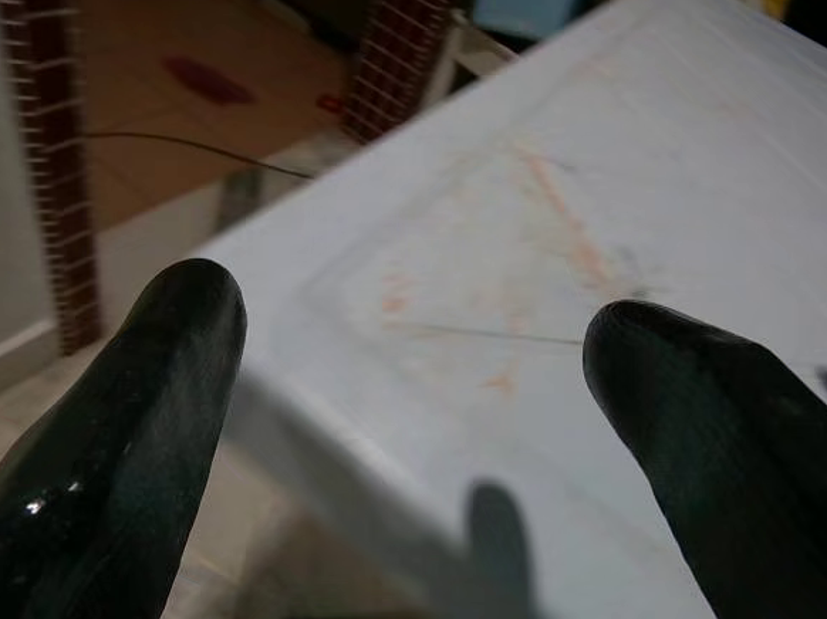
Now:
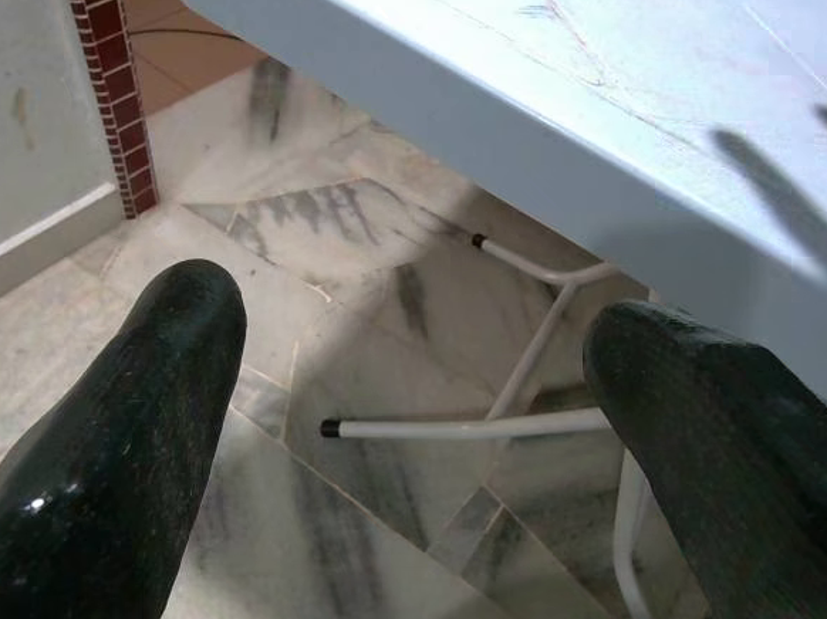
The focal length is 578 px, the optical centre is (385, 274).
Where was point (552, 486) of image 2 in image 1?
out of view
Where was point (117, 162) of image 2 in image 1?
[60, 301]
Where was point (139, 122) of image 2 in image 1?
[91, 260]
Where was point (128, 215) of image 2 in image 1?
[65, 352]
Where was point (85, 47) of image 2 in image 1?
[38, 187]
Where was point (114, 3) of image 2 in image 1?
[78, 143]
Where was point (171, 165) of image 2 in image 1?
[122, 291]
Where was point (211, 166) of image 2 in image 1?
hidden
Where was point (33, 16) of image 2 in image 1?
out of view
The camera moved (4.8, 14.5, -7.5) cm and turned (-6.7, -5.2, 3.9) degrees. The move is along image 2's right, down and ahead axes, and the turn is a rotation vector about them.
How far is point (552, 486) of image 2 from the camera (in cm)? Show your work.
Same point in image 1: out of view, so can't triangulate
Estimated depth: about 88.0 cm
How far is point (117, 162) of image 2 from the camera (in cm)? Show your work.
Same point in image 1: (60, 301)
Lens distortion: small
With the camera's turn undone = (60, 301) rotated by (6.7, 5.2, -3.9) degrees = (126, 253)
Parallax in y = 253 - 162 = 91 px
Pixels from centre = 253 - 274 = -21 px
Depth = (focal length * move down - pixels from centre * move ahead) / parallax = (578 * 14.5 - (-21) * (-7.5)) / 91 = (8381 - 157.5) / 91 = 8223.5 / 91 = 90.4 cm
